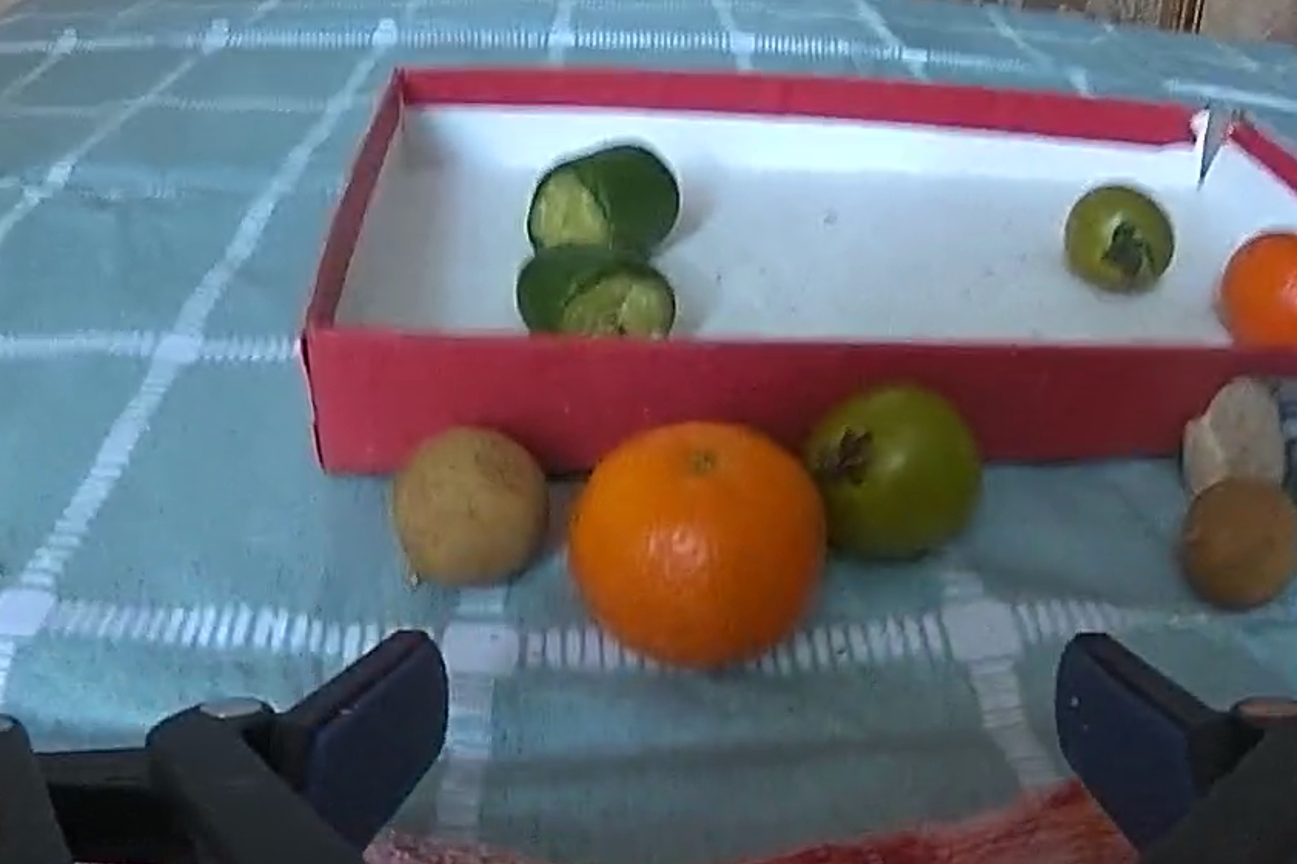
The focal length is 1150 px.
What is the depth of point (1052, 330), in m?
0.310
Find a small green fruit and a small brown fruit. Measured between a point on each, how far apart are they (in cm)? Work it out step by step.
Small green fruit: at (1119, 236), depth: about 32.2 cm
Small brown fruit: at (1242, 544), depth: about 20.5 cm
Difference across the image: about 7.3 cm
Depth difference = 32.2 - 20.5 = 11.7 cm
Straight-line distance = sqrt(difference across the image^2 + depth difference^2) = sqrt(7.3^2 + 11.7^2) = 13.8 cm
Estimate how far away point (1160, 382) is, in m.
0.241
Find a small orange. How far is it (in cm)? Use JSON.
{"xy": [1291, 290], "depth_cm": 29.4}
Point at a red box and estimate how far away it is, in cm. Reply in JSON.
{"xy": [1069, 404], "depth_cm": 24.0}
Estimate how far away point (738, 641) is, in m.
0.178
